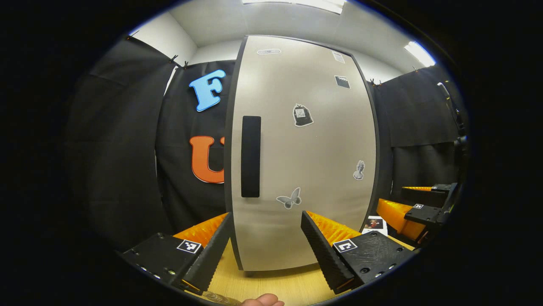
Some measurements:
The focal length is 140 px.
Farther one, the tall beige cabinet door seen at <303, 148> or the spot at pixel <218, 165>? -> The spot at pixel <218, 165> is farther.
How far from the camera would you say the spot at pixel <183, 103> is? -> The camera is 66.7 cm from the spot at pixel <183, 103>.
Work out how far the spot at pixel <210, 159> is from the camera's viewpoint. -> Around 67.9 cm.
What's the camera's distance to the spot at pixel <321, 150>? -> Approximately 25.6 cm.
Judging from the image, how far is the tall beige cabinet door seen at <303, 148> from the spot at pixel <327, 251>? -> Roughly 20.9 cm in a straight line.
Which is further off, the spot at pixel <327, 251> or the spot at pixel <289, 191>? -> That would be the spot at pixel <289, 191>.
